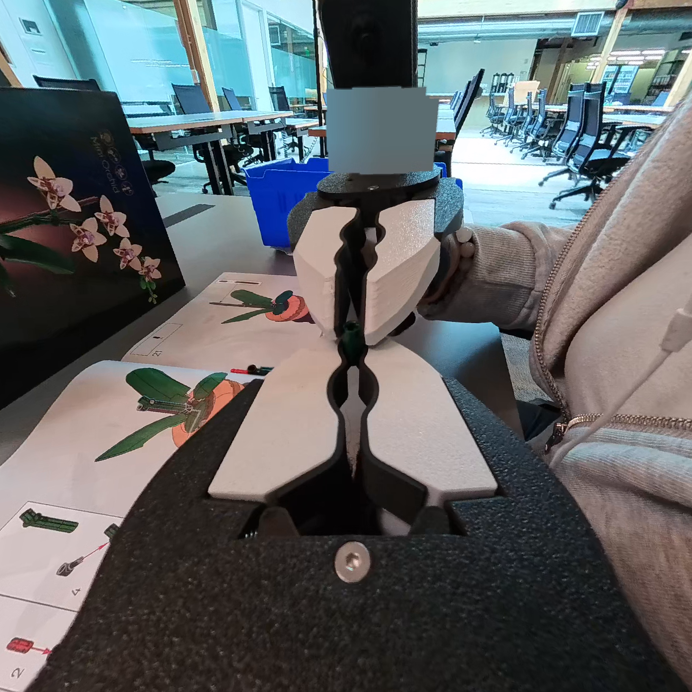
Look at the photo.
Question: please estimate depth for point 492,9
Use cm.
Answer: 499.1

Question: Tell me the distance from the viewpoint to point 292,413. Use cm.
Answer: 8.4

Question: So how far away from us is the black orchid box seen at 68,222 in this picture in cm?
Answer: 25.9

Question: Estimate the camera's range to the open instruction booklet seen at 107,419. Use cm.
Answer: 22.6

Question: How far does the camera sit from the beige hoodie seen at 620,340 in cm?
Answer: 18.0

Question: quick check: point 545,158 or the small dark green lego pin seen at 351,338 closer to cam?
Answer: small dark green lego pin seen at 351,338

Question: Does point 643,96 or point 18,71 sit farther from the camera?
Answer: point 643,96

